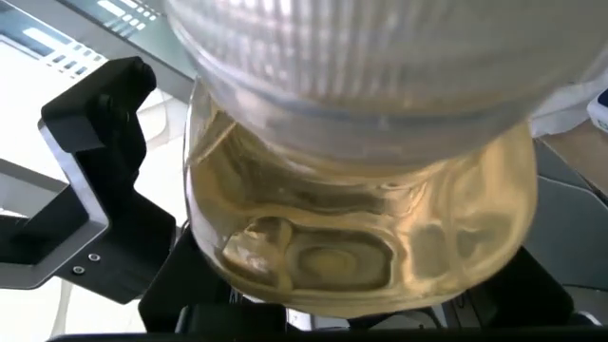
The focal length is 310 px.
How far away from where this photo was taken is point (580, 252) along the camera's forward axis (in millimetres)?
1005

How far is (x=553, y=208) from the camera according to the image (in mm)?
1135

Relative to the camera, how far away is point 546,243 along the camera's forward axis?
1.095 metres

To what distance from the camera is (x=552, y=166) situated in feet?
3.984
